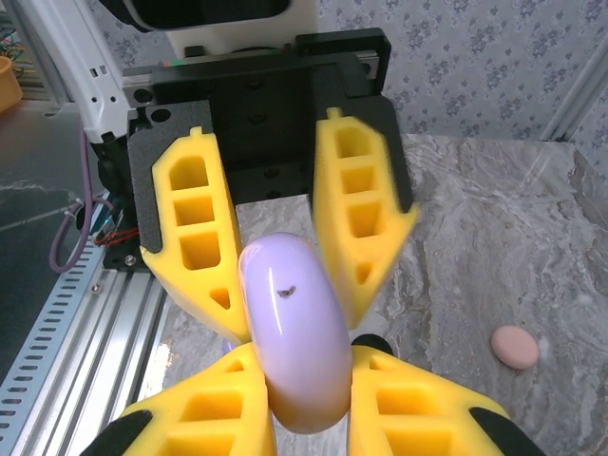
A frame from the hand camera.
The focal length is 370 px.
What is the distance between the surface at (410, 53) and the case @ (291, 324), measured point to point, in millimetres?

Straight line: 722 millimetres.

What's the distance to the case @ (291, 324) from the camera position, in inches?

I'd estimate 2.9 inches.

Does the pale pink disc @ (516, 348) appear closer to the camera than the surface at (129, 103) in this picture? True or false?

False.

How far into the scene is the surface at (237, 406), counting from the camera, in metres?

Depth: 0.072 metres.

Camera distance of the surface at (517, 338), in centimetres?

Maybe 42.2 centimetres.

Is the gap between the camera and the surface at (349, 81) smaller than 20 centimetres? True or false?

True.

